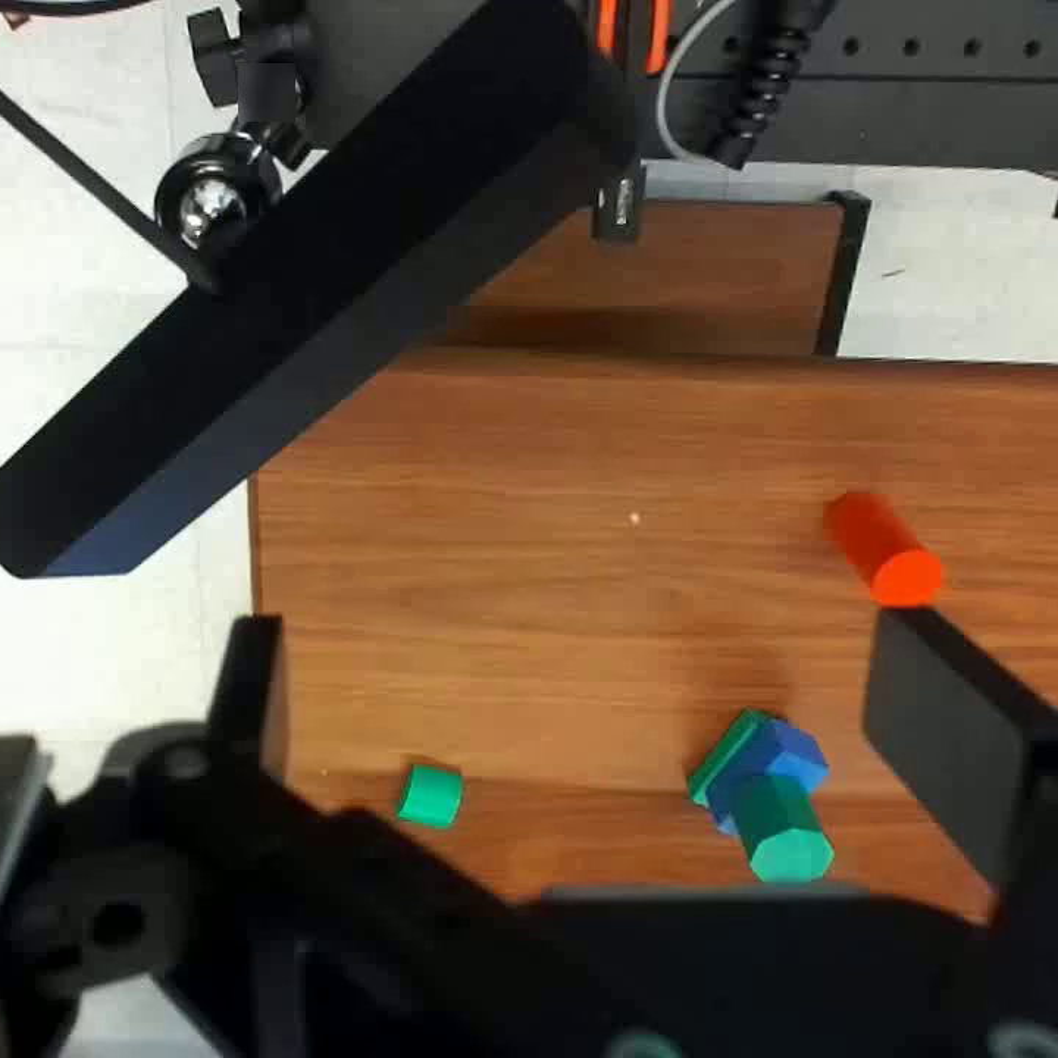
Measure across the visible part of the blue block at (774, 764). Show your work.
Actual span ≈ 6.6 cm
Opposite edges: (707, 798), (816, 743)
Span in pixels = √((816 - 707)² + (798 - 743)²) = 122 px
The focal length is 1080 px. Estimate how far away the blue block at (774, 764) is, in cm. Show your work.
Depth = focal length × actual span / span in pixels = 1080 × 6.6 / 122 = 58.4 cm
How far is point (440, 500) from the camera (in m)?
0.53
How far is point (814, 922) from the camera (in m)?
0.09
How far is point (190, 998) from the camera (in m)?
0.11
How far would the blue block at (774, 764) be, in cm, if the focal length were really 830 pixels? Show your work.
Depth = focal length × actual span / span in pixels = 830 × 6.6 / 122 = 44.9 cm
